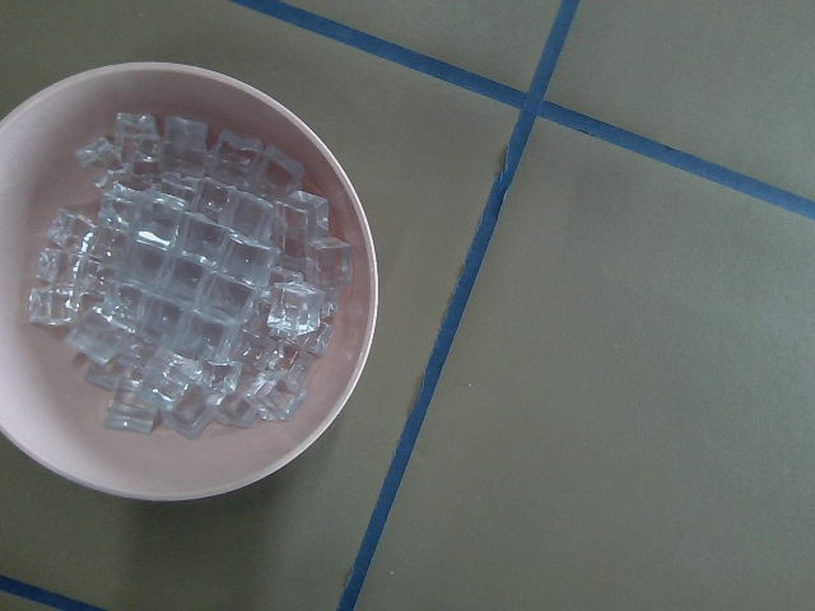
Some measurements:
To push the ice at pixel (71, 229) off the nearer of the photo's left and right edges, which side of it do I poke, left or right?
Answer:
Right
Where, left or right, would the ice be in a left-right mirrored copy of the picture?
Answer:
Right
